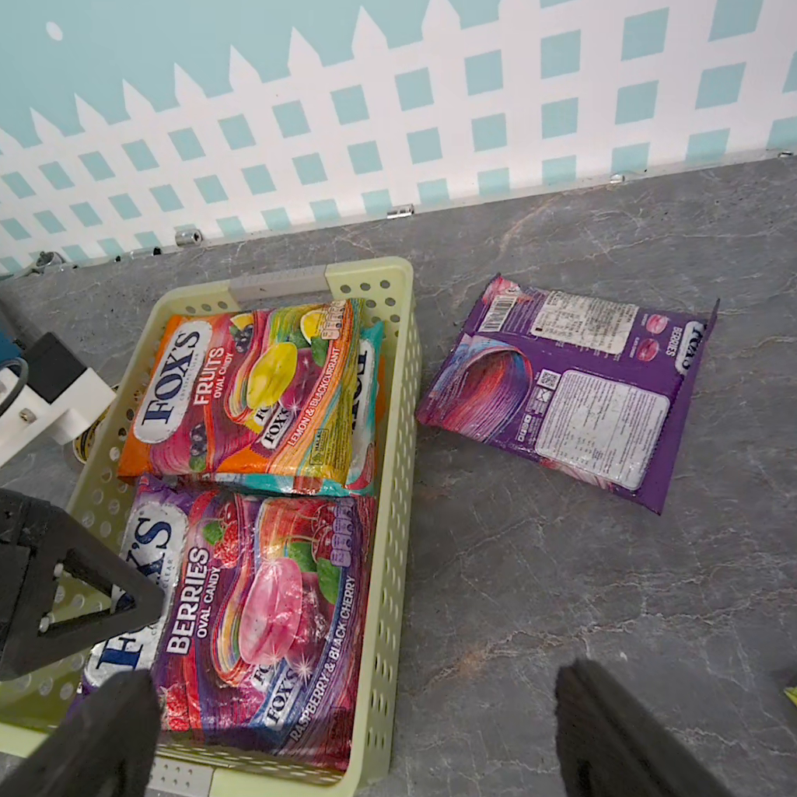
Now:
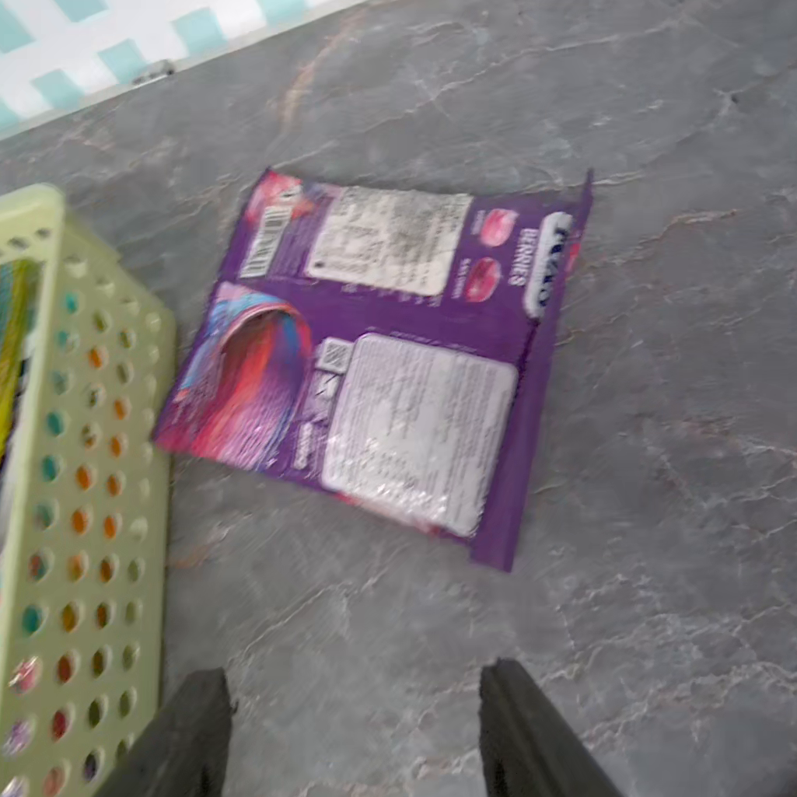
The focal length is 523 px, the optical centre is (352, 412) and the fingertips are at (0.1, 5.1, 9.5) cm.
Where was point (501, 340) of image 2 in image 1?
[660, 383]
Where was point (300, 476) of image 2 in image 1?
[519, 446]
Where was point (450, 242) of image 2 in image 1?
[627, 327]
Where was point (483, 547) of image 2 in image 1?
[644, 498]
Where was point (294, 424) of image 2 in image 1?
[518, 414]
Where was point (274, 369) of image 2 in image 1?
[507, 383]
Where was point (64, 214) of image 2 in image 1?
[411, 274]
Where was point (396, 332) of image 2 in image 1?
[591, 371]
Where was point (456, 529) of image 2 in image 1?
[625, 486]
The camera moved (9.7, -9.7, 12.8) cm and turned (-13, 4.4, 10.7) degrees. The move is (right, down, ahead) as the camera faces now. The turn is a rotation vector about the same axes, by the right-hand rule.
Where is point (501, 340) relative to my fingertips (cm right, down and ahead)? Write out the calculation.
Same point in image 1: (660, 383)
Lens distortion: small
Corrected for the turn = (660, 383) rotated by (13, -4.4, -10.7) degrees = (600, 210)
Disparity in y = 210 - 340 = -130 px
Pixels from centre = 210 - 412 = -202 px
Depth = (focal length * move down - pixels from centre * move ahead) / disparity = (523 * (-9.7) - (-202) * 12.8) / (-130) = (-5073.1 - (-2585.6)) / (-130) = -2487.5 / (-130) = 19.1 cm
Right of the camera = (x - centre x) * depth / focal length = (501 - 352) * 19.1 / 523 = 5.4 cm
Down from the camera = (y - centre y) * depth / focal length = (340 - 412) * 19.1 / 523 = -2.6 cm
Offset = (right, down, depth) - fingertips = (5.4, -2.6, 19.1) - (0.1, 5.1, 9.5) = (5.3, -7.7, 9.6) cm
Between the fingers? no
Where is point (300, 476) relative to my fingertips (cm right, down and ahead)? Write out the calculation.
Same point in image 1: (519, 446)
Lens distortion: small
Corrected for the turn = (519, 446) rotated by (13, -4.4, -10.7) degrees = (471, 300)
Disparity in y = 300 - 476 = -176 px
Pixels from centre = 300 - 412 = -112 px
Depth = (focal length * move down - pixels from centre * move ahead) / disparity = (523 * (-9.7) - (-112) * 12.8) / (-176) = (-5073.1 - (-1433.6)) / (-176) = -3639.5 / (-176) = 20.7 cm
Right of the camera = (x - centre x) * depth / focal length = (300 - 352) * 20.7 / 523 = -2.1 cm
Down from the camera = (y - centre y) * depth / focal length = (476 - 412) * 20.7 / 523 = 2.5 cm
Offset = (right, down, depth) - fingertips = (-2.1, 2.5, 20.7) - (0.1, 5.1, 9.5) = (-2.2, -2.6, 11.2) cm
Between the fingers? no
